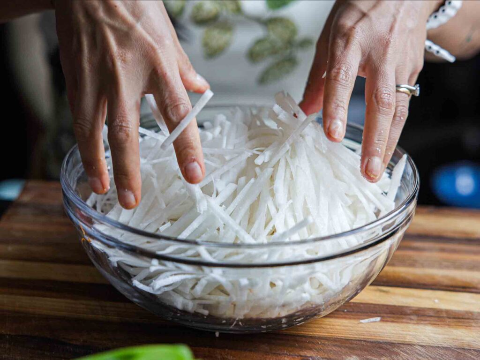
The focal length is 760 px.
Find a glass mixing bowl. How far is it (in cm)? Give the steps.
Location: (240, 277)
Edge pixels: (86, 253), (384, 262)
Span in the image = √((384 - 86)² + (262 - 253)²) = 298 px
True span ≈ 20.1 cm
Depth = focal length × true span / span in the image = 760 × 20.1 / 298 = 51.3 cm
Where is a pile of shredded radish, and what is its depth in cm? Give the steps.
Location: (248, 210)
Edge pixels: (92, 241), (397, 188)
Span in the image = √((397 - 92)² + (241 - 188)²) = 310 px
True span ≈ 21.9 cm
Depth = focal length × true span / span in the image = 760 × 21.9 / 310 = 53.7 cm
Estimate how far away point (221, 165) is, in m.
0.561
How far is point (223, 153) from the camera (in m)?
0.564
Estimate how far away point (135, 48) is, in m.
0.525
